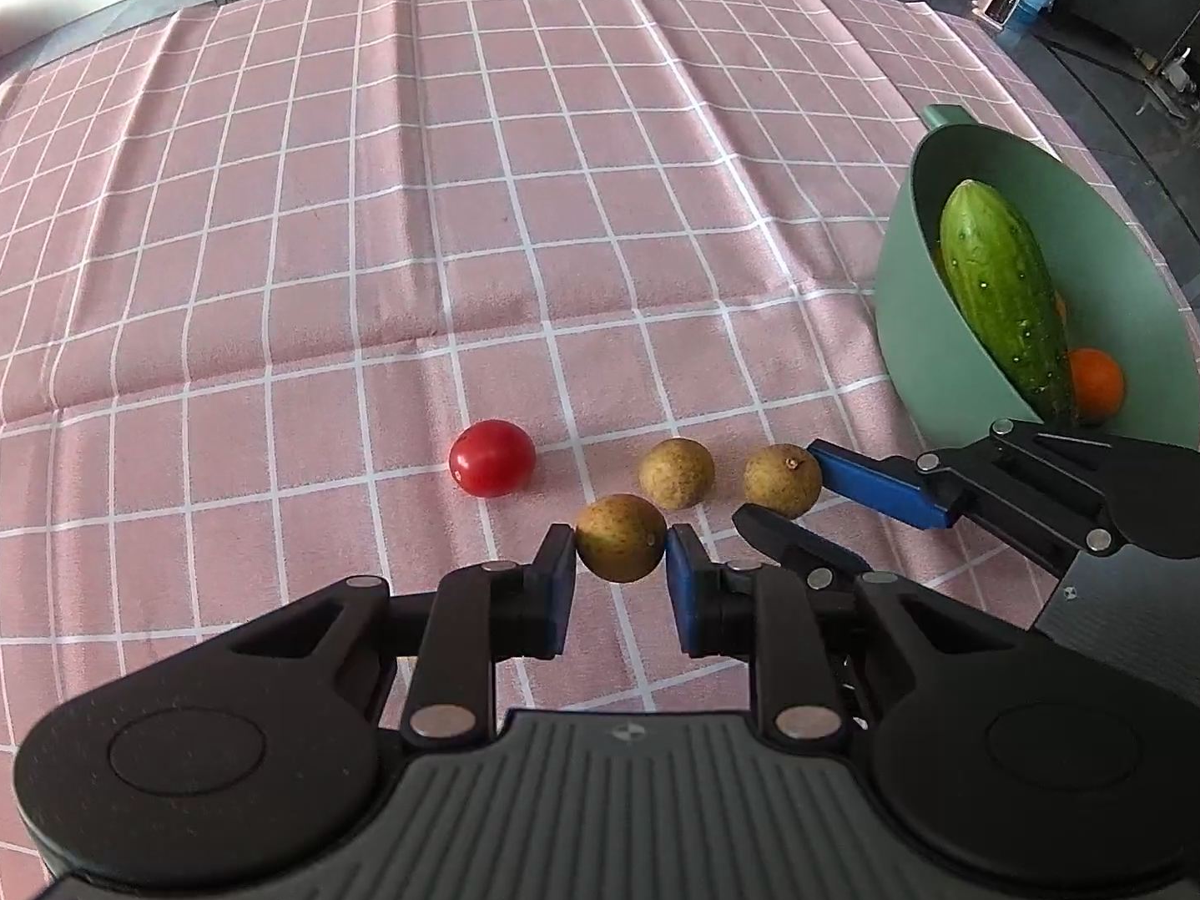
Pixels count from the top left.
Of the cherry tomato at (491, 458) or the cucumber, which would a left-moving sweep hit last?
the cherry tomato
Going straight to the cucumber from the cherry tomato at (491, 458), does the wrist move toward the image's left or right side?
right
Which side border of the image, left or right, has less space between it and the green bowl at (950, 386)?
right
After the wrist spins the camera 360 degrees about its viewing axis, where does the green bowl at (950, 386) appear, left or right?
right
